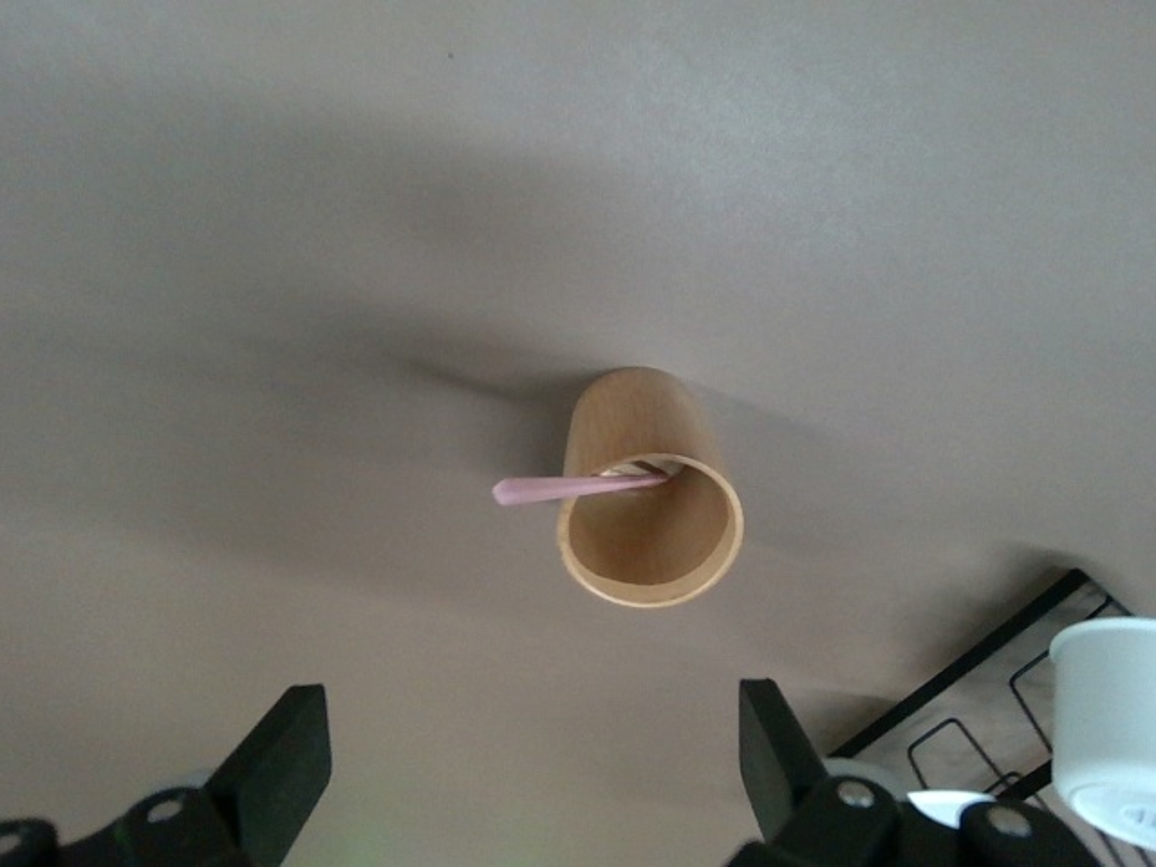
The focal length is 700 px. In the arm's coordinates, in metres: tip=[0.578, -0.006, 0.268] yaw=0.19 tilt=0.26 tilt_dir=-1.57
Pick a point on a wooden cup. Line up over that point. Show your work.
Wooden cup: at (647, 546)
Going straight down, the gripper lands at: (563, 492)
Gap right in the image ≈ 0.037 m
Gap up in the image ≈ -0.068 m
Image right, in the arm's axes = (cos(yaw), sin(yaw)) = (cos(0.19), sin(0.19)) = (0.982, 0.189)
Image up, in the arm's axes = (-sin(yaw), cos(yaw)) = (-0.189, 0.982)
Move = gap right · image right + gap up · image up = 0.037 · (0.982, 0.189) + (-0.068) · (-0.189, 0.982) = (0.049, -0.060) m
Goal = tip + move = (0.578, -0.006) + (0.049, -0.060) = (0.627, -0.066) m
Distance to move = √(0.049² + (-0.060)²) = 0.077 m
Already lined up (within 0.02 m)? 0.077 ≥ 0.02, so no
